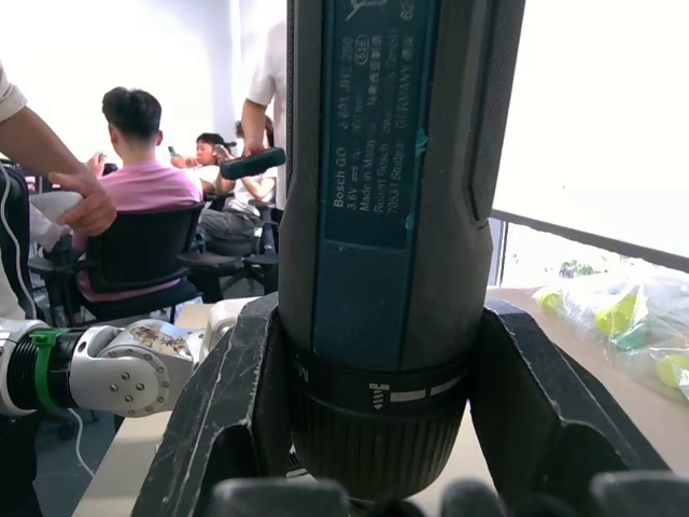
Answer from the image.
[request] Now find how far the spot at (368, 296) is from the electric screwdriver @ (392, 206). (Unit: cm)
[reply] 1.5 centimeters
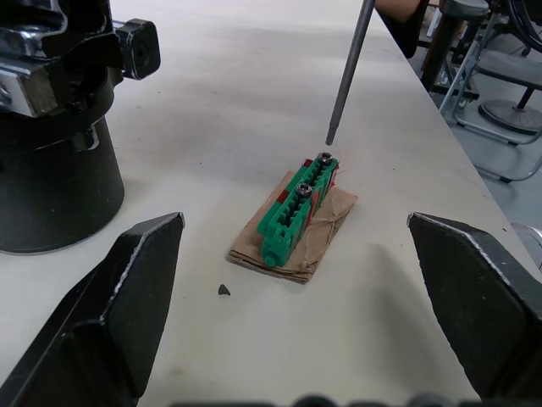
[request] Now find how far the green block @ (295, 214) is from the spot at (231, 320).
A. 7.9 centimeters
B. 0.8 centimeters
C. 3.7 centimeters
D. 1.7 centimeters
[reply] C
